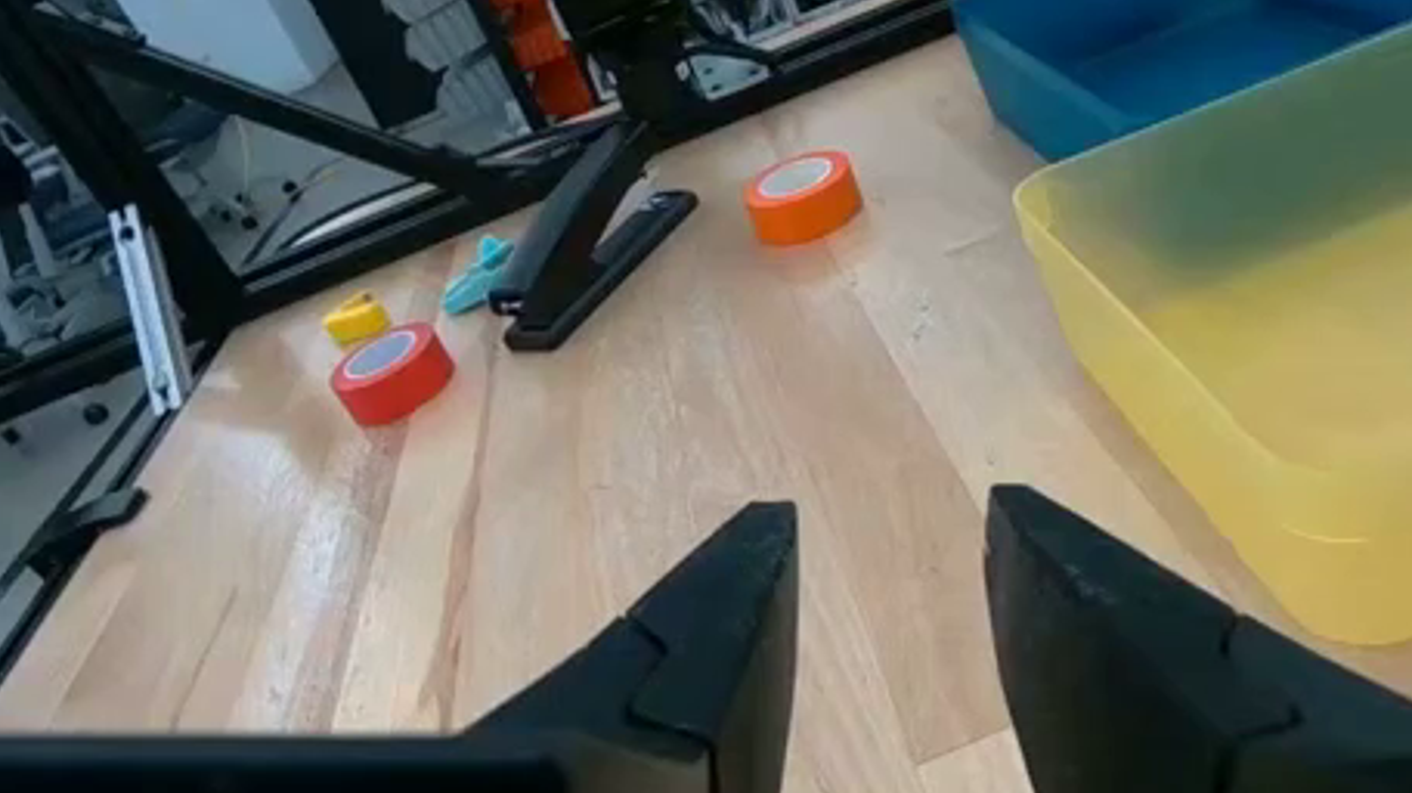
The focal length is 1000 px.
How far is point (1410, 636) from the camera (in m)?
0.223
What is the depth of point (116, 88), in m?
0.652
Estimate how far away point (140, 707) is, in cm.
35.3
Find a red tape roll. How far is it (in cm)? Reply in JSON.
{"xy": [397, 367], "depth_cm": 47.0}
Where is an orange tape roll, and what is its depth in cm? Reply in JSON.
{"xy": [803, 196], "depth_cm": 47.3}
